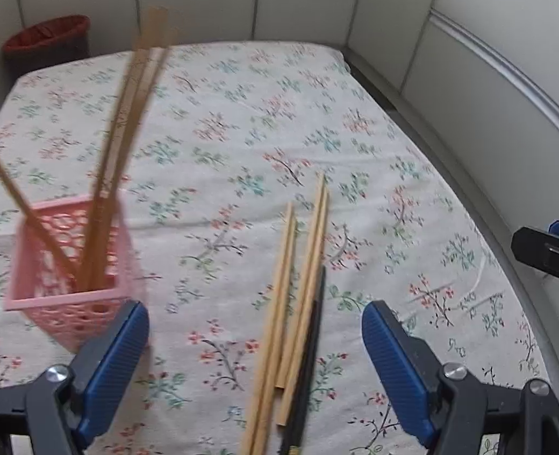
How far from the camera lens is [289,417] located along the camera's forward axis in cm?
21.1

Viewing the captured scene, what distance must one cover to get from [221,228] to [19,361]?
0.223 m

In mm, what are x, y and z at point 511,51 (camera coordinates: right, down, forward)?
(562, -405, 557)

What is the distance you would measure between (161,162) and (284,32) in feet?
3.243

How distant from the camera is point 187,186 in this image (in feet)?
1.075

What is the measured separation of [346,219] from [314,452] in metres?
0.221

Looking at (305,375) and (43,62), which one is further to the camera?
(43,62)

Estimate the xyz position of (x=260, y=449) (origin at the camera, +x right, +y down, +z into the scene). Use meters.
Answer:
(-0.010, 0.154, 0.192)

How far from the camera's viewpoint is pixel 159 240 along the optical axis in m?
0.286

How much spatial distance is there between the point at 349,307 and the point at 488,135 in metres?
0.718

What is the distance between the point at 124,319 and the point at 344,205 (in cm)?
28.3

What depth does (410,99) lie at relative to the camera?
3.156 feet

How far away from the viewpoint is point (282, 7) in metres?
0.982

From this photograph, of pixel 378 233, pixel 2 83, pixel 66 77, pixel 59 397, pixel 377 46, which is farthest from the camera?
pixel 377 46

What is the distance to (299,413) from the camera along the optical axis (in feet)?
0.701

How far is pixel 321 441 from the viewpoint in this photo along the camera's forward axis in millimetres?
204

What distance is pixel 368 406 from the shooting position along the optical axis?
22.4cm

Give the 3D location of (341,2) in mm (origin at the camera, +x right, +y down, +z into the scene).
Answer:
(248, -838, 1019)

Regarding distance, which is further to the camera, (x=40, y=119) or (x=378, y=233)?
(x=40, y=119)

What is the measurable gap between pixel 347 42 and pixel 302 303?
4.108 ft

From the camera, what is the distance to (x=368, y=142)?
418 mm

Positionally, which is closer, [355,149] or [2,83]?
[355,149]

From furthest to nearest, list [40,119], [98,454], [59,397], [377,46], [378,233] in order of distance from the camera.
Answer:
[377,46], [40,119], [378,233], [98,454], [59,397]
